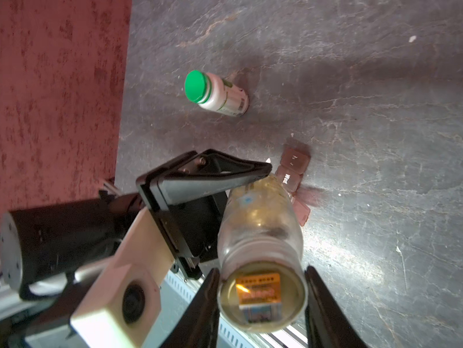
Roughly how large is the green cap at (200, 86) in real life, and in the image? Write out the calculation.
Physical span ≈ 4.0 cm
Edges: (184, 86), (211, 86)
Apparent span = 211 - 184 = 27 px
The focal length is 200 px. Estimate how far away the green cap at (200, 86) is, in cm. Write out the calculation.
Distance from the camera = focal length * physical span / apparent span = 200 * 4.0 / 27 = 29.6 cm
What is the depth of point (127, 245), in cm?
12.8
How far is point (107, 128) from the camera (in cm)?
61.8
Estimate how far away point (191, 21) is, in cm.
41.9
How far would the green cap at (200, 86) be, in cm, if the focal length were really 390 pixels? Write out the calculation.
Distance from the camera = focal length * physical span / apparent span = 390 * 4.0 / 27 = 57.8 cm
